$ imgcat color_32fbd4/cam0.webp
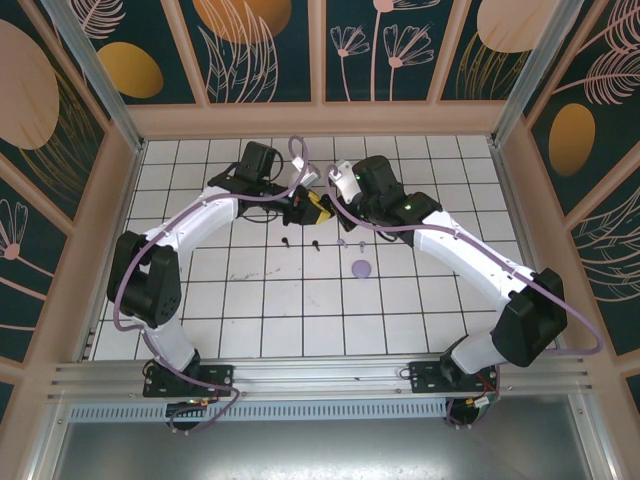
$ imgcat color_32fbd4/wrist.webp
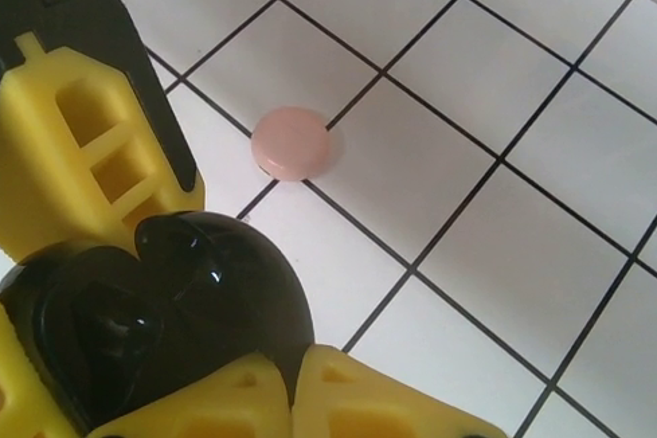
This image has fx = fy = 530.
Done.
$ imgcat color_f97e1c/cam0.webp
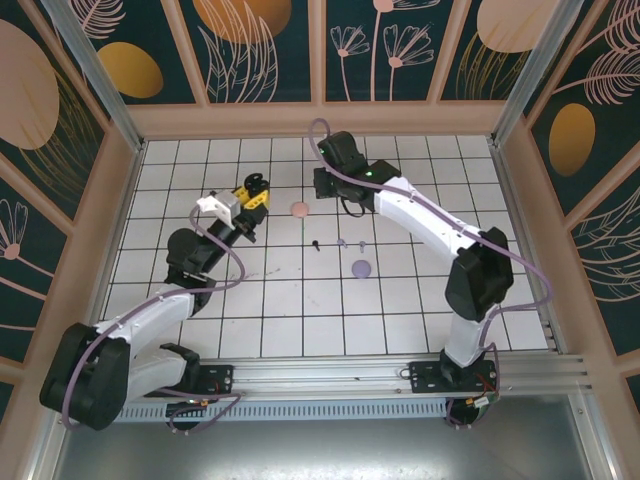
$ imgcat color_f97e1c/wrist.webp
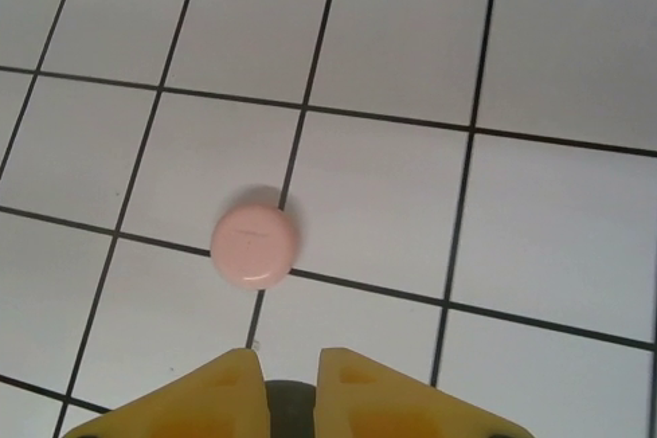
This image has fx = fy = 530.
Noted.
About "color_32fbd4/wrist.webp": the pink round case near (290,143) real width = 4.9cm
